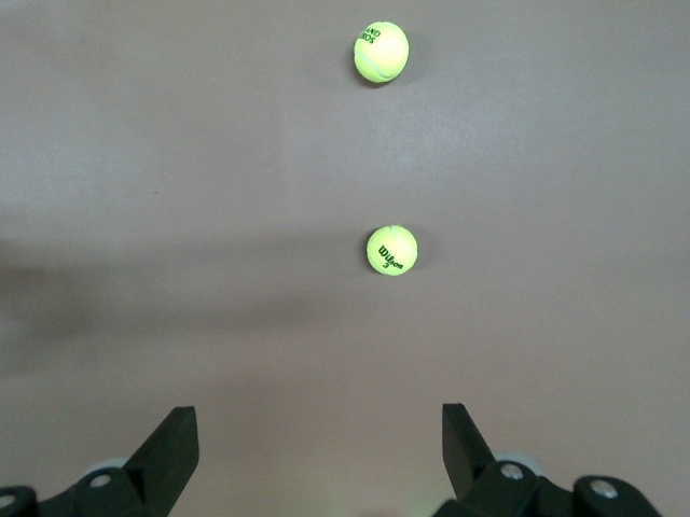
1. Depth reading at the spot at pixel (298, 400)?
65.5 cm
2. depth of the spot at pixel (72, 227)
60.2 cm
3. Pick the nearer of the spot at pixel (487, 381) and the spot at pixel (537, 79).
the spot at pixel (537, 79)
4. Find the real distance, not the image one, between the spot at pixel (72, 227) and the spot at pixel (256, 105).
32.3 cm
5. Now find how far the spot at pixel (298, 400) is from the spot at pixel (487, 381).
29.7 cm
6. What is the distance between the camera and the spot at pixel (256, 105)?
56.5 cm
